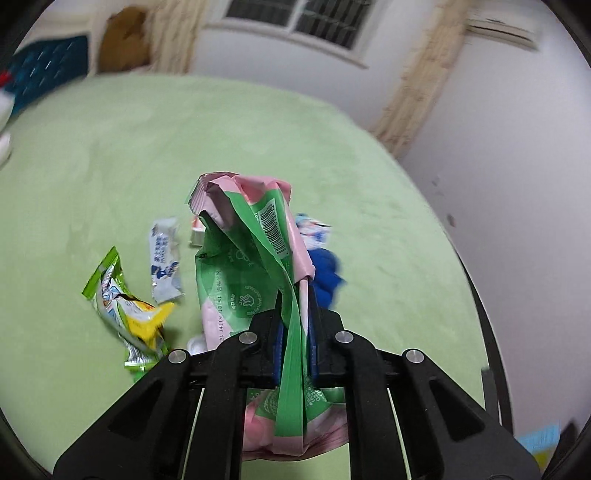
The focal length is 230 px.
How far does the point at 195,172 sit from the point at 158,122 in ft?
0.984

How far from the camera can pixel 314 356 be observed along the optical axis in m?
0.073

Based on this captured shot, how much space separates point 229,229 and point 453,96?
2.326 m

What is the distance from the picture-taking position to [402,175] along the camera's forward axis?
715 millimetres

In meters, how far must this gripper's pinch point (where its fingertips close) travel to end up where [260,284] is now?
0.024

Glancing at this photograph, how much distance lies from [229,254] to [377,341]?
0.215 meters

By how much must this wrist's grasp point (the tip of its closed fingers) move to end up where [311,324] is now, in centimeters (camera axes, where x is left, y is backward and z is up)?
(-0.6, 4.2, 0.1)

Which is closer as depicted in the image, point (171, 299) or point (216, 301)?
point (216, 301)

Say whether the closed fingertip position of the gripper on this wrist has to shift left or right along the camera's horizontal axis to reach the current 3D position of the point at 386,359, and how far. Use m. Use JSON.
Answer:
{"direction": "right", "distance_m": 0.033}

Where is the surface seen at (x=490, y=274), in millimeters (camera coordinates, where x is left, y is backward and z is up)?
(-1274, -1081, -222)

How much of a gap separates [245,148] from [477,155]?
1703 mm

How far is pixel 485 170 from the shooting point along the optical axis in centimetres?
115.0

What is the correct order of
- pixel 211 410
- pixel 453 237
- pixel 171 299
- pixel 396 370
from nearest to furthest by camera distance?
pixel 211 410
pixel 396 370
pixel 171 299
pixel 453 237

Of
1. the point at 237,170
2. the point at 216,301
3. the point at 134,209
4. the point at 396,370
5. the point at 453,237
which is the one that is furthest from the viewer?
the point at 453,237

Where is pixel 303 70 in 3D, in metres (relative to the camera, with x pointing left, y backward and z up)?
(-0.059, -1.698, 1.606)

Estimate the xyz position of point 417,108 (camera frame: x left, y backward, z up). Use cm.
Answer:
(-124.7, -181.3, 136.7)

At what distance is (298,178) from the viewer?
0.456m

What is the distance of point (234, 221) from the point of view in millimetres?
126

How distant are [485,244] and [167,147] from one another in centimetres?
174.4

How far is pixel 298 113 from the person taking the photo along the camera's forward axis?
2.714 ft

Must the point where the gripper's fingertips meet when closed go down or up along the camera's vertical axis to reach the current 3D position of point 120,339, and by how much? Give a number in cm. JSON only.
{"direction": "down", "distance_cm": 6.5}

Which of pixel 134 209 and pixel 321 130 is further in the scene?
pixel 321 130

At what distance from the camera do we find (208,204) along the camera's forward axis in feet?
0.391

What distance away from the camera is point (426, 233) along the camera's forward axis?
48.5 centimetres

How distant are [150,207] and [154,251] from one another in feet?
0.321

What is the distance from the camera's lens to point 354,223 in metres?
0.405

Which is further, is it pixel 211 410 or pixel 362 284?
pixel 362 284
